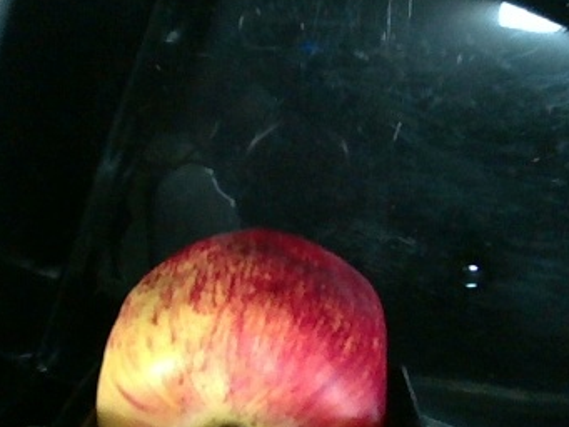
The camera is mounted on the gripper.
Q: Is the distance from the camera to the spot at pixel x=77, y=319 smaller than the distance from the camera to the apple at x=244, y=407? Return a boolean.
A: false
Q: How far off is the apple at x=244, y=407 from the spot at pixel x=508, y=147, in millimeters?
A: 160
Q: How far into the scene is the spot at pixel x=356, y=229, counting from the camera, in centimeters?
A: 25.4
